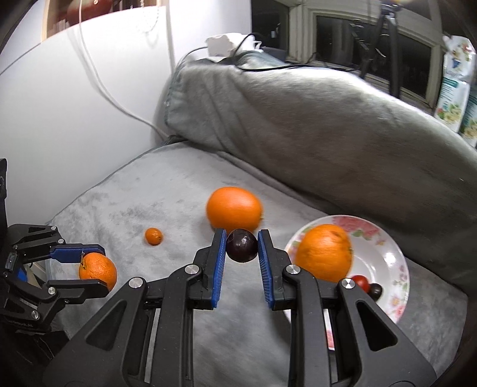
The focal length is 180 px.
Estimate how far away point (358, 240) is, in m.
0.208
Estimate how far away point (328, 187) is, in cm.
24.0
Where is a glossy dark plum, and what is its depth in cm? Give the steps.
Pixel: (241, 244)
Edges: (241, 228), (241, 263)
Size in pixels = 263 - 228 = 35 px
Real size ≈ 2.3 cm
Depth = focal length · real size / size in pixels = 180 · 2.3 / 35 = 11.8 cm
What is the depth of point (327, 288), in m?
0.069
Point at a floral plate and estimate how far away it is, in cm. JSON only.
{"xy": [387, 256], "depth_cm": 17.4}
